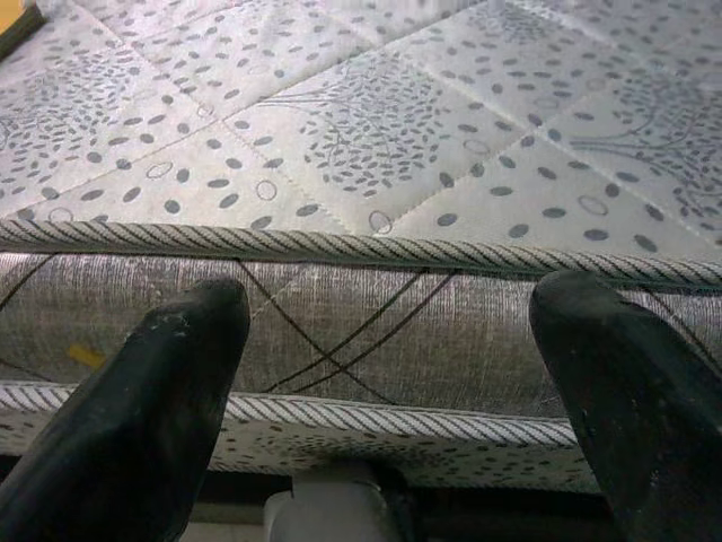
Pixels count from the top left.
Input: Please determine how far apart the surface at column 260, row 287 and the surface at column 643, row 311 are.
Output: around 12.2 cm
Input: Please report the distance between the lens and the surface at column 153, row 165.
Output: around 19.4 cm
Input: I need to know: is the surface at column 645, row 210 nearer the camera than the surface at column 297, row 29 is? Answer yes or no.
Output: yes
